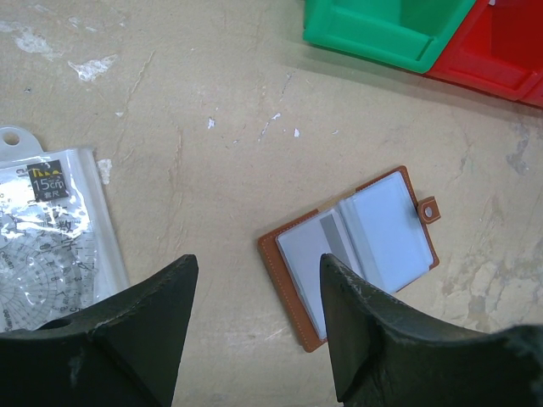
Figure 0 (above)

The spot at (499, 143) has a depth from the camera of 0.36 m.
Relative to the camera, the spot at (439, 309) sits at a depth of 0.32 m.
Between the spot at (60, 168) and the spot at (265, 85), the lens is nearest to the spot at (60, 168).
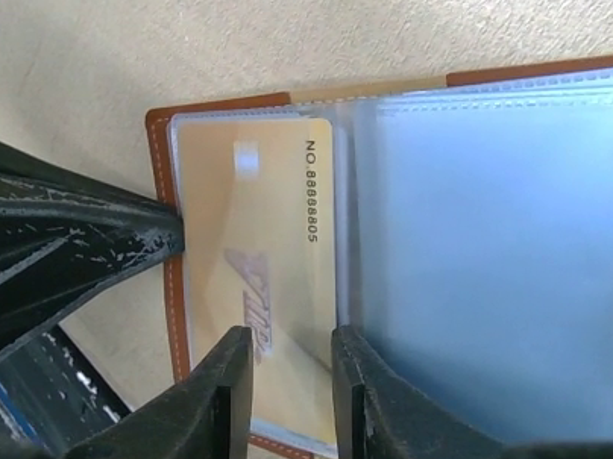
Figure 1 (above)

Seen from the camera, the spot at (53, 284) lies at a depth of 0.16 m.
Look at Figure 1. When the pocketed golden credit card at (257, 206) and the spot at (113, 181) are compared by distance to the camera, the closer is the pocketed golden credit card at (257, 206).
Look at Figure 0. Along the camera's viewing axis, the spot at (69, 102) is 0.22 m out.
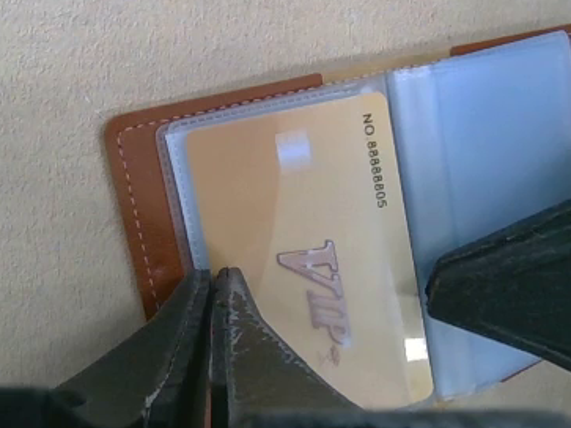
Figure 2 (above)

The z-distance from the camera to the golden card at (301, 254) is 0.16 m.
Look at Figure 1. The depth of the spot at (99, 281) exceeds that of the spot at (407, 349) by 0.03 m.
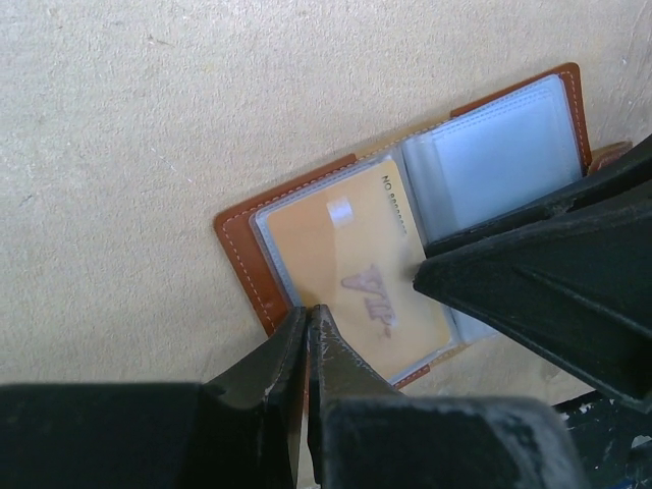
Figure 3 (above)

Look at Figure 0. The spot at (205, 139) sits 0.25 m from the camera.
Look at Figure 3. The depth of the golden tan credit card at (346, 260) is 0.15 m.
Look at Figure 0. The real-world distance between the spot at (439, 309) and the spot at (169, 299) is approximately 0.30 m.
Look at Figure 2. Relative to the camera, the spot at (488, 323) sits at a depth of 0.16 m.
